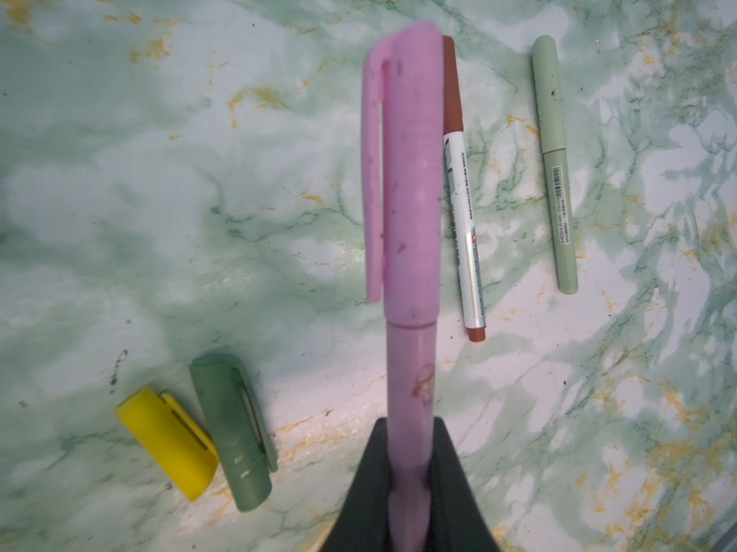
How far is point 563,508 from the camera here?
0.191 meters

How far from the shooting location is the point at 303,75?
132mm

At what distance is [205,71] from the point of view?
123 millimetres

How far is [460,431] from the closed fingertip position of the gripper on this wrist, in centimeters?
8.7

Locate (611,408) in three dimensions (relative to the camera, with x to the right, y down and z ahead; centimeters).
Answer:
(16.7, 8.5, 19.7)

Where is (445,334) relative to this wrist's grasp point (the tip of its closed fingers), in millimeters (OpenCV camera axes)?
(30, -17, 63)

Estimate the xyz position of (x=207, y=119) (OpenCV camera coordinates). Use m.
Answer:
(-0.061, -0.057, 0.125)

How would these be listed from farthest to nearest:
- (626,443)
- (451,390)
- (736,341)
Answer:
(736,341) > (626,443) > (451,390)

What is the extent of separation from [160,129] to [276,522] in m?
0.155

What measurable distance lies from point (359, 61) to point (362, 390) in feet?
0.465

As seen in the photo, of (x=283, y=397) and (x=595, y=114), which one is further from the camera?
(x=595, y=114)

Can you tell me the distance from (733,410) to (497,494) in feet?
0.842

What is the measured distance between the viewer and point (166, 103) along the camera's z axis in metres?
0.121

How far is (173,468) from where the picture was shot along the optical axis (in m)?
0.123

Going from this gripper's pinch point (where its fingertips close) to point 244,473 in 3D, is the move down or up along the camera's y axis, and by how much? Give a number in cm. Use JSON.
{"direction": "down", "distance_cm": 2.5}

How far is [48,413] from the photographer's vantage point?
12.2 centimetres

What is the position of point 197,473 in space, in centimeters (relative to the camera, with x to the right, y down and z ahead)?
(-6.0, 6.6, 12.5)

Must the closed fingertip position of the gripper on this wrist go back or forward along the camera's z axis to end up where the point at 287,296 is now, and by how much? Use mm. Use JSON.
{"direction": "forward", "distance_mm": 41}

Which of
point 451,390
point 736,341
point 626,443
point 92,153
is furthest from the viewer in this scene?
point 736,341

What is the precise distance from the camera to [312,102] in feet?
0.438

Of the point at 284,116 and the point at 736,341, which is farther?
the point at 736,341

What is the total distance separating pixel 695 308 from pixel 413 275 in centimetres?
29.7

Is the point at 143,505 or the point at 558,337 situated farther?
the point at 558,337

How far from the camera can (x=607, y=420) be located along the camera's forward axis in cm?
19.7

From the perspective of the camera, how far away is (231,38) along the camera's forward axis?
124 mm

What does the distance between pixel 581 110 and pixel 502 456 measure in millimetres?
202

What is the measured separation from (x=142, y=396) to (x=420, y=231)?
0.116 m
